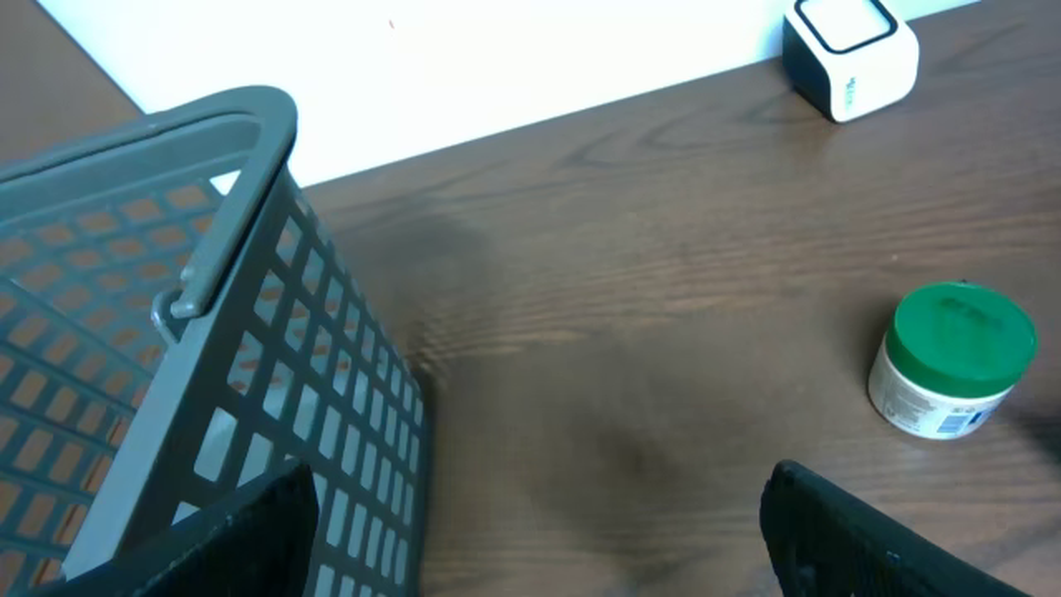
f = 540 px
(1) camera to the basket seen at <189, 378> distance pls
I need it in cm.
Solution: 17.4cm
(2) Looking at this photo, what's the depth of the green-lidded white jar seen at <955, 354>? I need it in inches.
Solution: 11.6in
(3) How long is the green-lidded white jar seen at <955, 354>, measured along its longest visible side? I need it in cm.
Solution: 9.7cm
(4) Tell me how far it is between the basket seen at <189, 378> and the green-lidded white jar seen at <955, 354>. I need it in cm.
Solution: 36.5cm
